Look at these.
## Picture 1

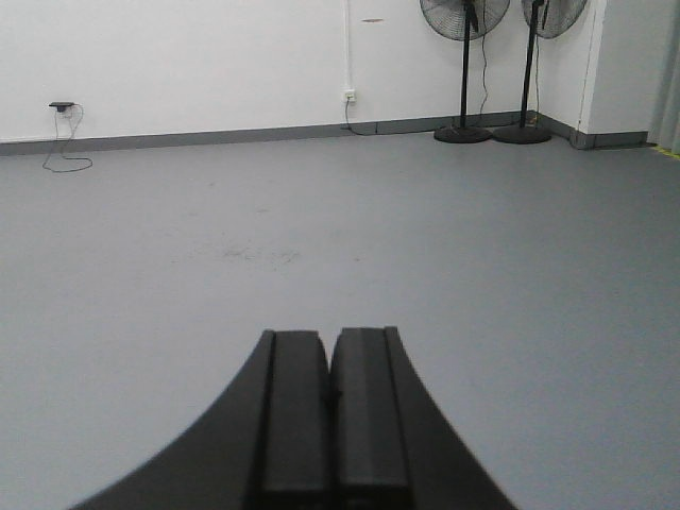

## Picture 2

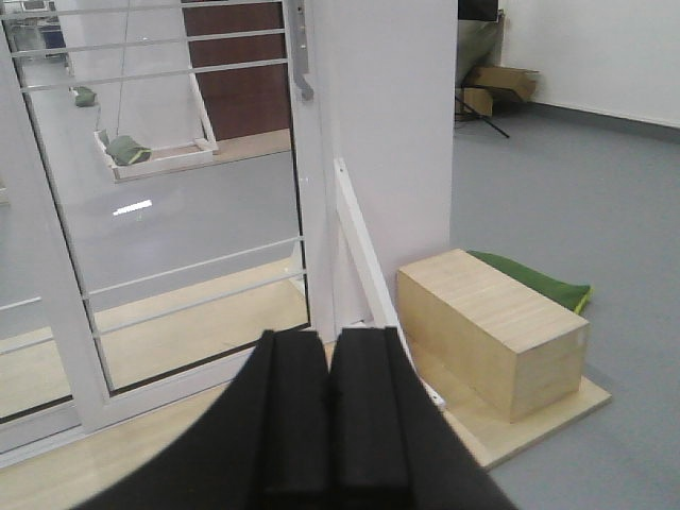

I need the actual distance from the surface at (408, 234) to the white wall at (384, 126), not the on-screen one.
0.35 metres.
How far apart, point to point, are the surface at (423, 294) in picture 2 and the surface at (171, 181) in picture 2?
0.75 metres.
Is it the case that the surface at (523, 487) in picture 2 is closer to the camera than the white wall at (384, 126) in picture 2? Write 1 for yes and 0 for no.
1
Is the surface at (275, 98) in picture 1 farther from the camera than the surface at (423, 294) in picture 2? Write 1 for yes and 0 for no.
1
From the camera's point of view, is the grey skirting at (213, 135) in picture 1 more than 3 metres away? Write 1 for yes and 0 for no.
1
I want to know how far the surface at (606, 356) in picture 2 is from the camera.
1.51 metres.
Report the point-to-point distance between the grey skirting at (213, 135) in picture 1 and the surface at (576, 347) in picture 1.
3.05 metres.
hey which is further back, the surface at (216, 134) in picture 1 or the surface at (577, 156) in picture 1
The surface at (216, 134) in picture 1.
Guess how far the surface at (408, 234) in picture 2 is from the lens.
1.59 metres.
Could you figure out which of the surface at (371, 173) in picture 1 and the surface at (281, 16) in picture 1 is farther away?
The surface at (281, 16) in picture 1.
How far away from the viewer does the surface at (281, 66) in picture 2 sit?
1.27 metres.
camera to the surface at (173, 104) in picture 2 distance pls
1.18 metres.
